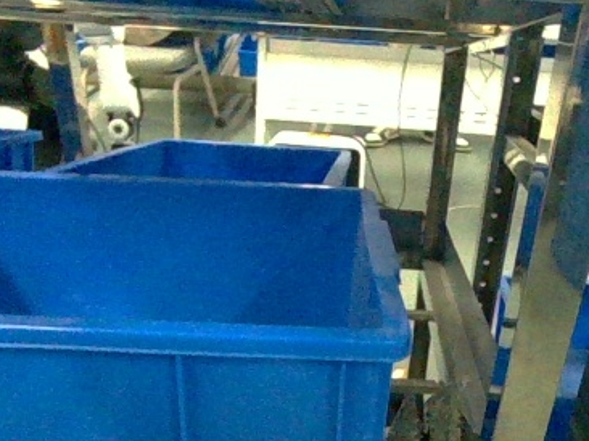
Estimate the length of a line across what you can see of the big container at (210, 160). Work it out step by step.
True size: about 36.4 cm
Opposite edges: (102, 155), (348, 167)
Apparent size = sqrt((348 - 102)^2 + (167 - 155)^2) = 246 px
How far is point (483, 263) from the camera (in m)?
1.140
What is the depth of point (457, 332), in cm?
81.9
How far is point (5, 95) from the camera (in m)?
1.546
